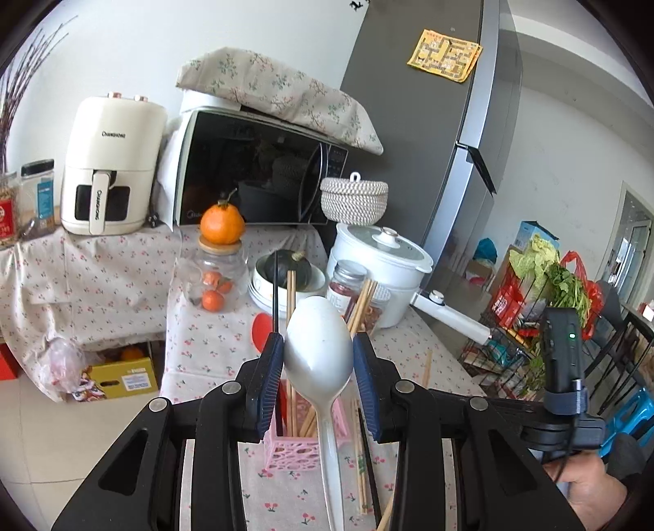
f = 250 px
How far does the camera sit from the white spoon near 319,343? Round it. Answer in a sentence.
Answer:
The camera is separated from the white spoon near 319,343 by 0.12 meters.
Compute the depth of point 325,335 in camera coordinates. Round it. Answer in a sentence.
Answer:
By my estimate, point 325,335 is 0.12 meters from the camera.
I'm trying to tell which is farther from the camera, point 129,319 or the pink holder near 292,447. Answer in a sentence.
Answer:
Between point 129,319 and the pink holder near 292,447, the greater distance from the camera belongs to point 129,319.
Can you tell how far the desk near 213,351 is from the camera? Round it. Answer in a sentence.
Answer:
Seen from the camera, the desk near 213,351 lies at a depth of 0.36 meters.
